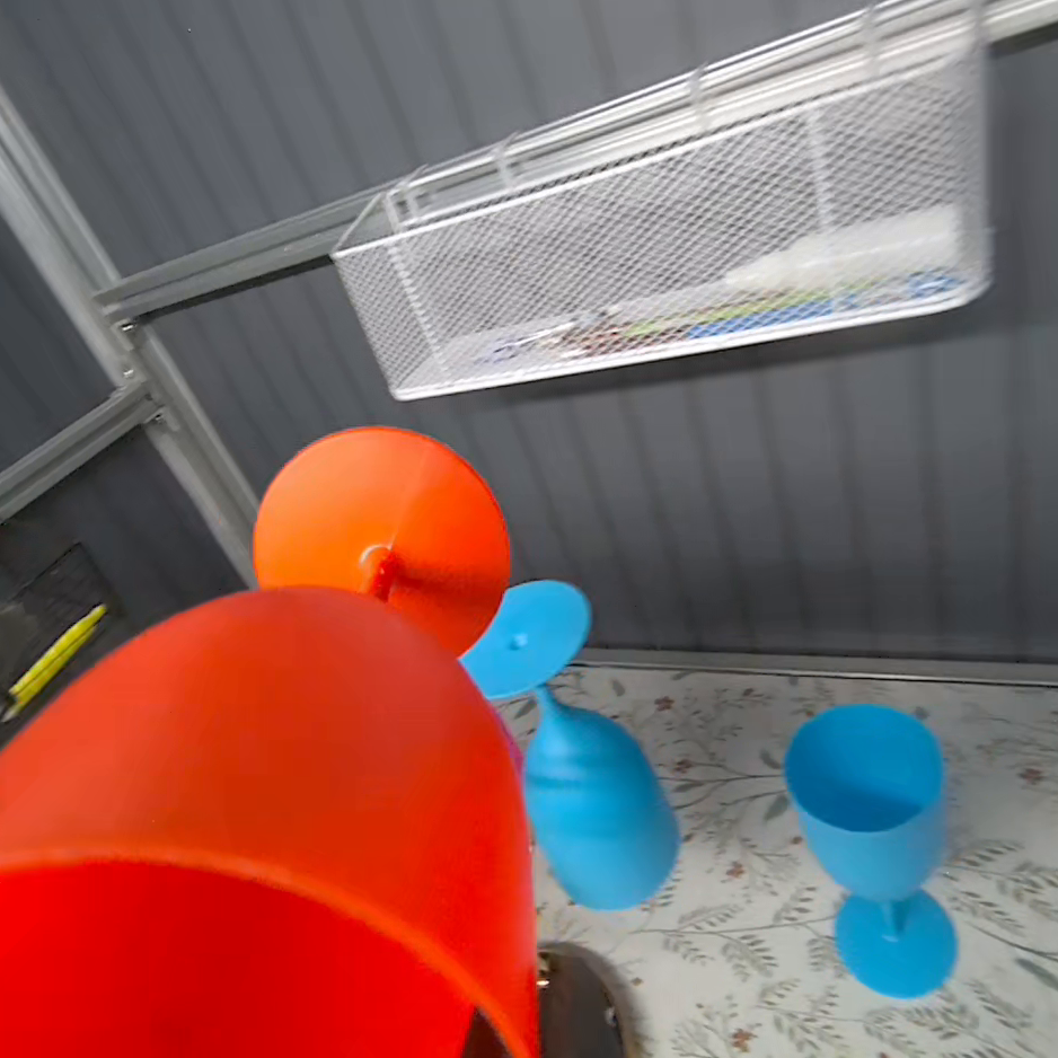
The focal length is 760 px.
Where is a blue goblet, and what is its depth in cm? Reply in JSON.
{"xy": [864, 763], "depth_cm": 45.9}
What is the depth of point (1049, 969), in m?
0.457
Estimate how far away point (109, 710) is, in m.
0.077
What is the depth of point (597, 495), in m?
0.726
